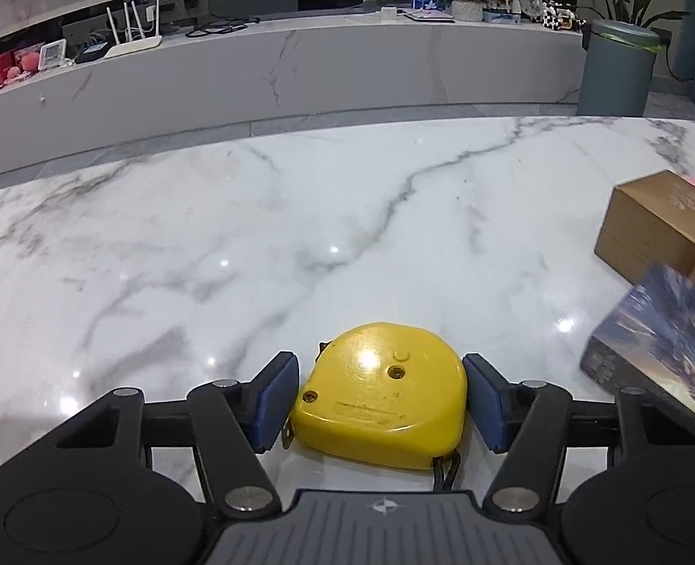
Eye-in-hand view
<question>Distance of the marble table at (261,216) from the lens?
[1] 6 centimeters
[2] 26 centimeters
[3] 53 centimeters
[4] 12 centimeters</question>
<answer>[2] 26 centimeters</answer>
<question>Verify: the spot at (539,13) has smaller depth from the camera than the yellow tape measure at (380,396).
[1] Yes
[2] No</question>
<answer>[2] No</answer>
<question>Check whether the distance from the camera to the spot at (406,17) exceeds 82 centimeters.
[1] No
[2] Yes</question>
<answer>[2] Yes</answer>
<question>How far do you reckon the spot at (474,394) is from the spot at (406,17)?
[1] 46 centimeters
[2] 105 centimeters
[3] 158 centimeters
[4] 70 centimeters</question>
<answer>[3] 158 centimeters</answer>
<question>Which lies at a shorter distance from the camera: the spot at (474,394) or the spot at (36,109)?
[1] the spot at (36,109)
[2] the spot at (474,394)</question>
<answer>[2] the spot at (474,394)</answer>
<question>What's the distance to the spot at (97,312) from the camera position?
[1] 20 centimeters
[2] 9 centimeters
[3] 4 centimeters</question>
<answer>[1] 20 centimeters</answer>
